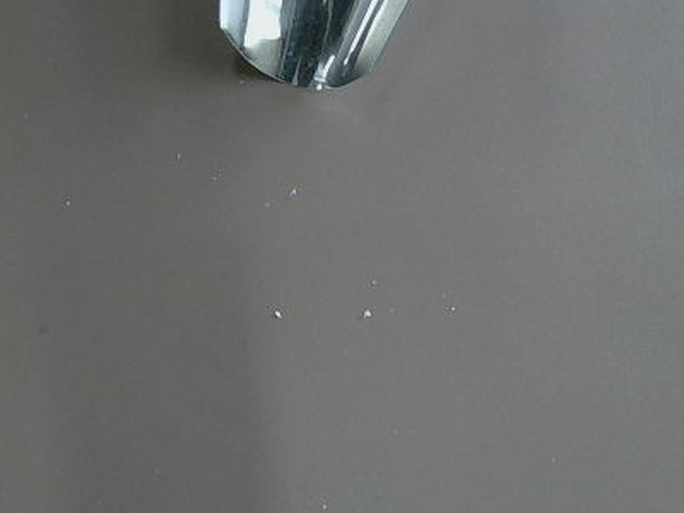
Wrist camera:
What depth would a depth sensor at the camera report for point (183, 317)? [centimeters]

35.7 centimeters

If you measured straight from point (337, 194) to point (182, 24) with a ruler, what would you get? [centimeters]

10.3 centimeters

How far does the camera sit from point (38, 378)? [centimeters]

36.1 centimeters

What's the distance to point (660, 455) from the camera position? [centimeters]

35.5 centimeters

